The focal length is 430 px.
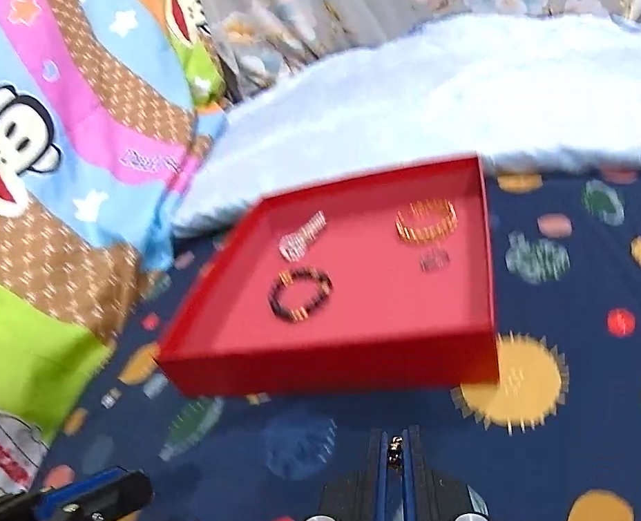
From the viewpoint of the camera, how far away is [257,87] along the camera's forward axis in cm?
125.7

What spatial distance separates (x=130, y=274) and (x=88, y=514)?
40.5 cm

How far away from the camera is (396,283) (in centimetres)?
34.3

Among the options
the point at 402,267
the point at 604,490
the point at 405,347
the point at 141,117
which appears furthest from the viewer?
the point at 141,117

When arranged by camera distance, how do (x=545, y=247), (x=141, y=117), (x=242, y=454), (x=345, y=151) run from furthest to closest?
(x=141, y=117) → (x=345, y=151) → (x=545, y=247) → (x=242, y=454)

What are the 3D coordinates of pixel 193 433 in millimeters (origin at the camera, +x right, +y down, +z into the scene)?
(-99, 123, 292)

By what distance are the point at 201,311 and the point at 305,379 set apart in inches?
5.37

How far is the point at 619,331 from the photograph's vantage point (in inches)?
8.78

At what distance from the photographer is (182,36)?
95.2 centimetres

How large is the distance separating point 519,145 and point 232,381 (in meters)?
0.361

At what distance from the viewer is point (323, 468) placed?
228 millimetres

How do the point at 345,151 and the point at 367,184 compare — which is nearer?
the point at 367,184

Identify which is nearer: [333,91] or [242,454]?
[242,454]

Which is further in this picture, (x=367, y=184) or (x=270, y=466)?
(x=367, y=184)

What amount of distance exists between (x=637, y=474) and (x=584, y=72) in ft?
2.302

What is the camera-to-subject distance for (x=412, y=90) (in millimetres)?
697

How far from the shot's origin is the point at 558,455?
0.586 ft

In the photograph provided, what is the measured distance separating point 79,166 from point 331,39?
82.1 centimetres

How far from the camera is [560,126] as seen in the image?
427mm

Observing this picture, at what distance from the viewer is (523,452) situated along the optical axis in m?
0.189

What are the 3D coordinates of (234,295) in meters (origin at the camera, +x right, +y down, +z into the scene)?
(-0.083, 0.032, 0.408)

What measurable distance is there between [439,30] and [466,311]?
1001mm

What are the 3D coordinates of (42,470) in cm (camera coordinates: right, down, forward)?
(-29.4, 18.9, 32.8)
